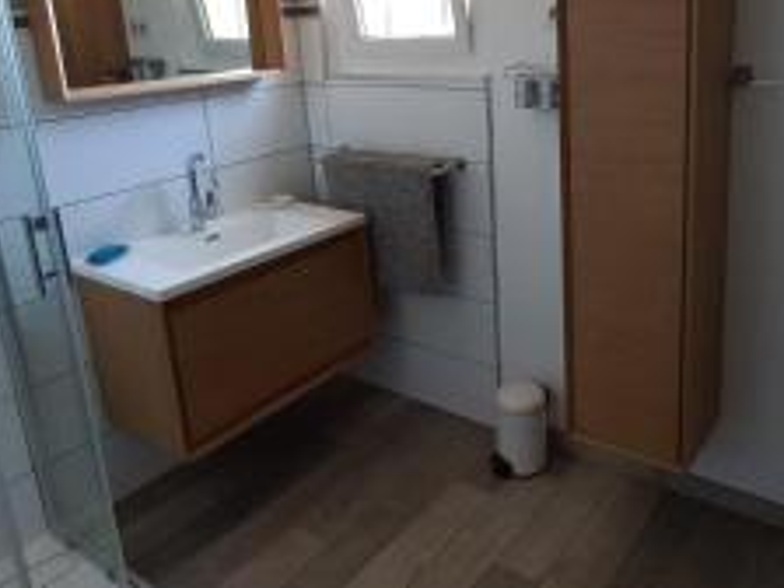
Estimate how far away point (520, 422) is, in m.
2.285
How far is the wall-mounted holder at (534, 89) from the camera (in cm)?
209.2
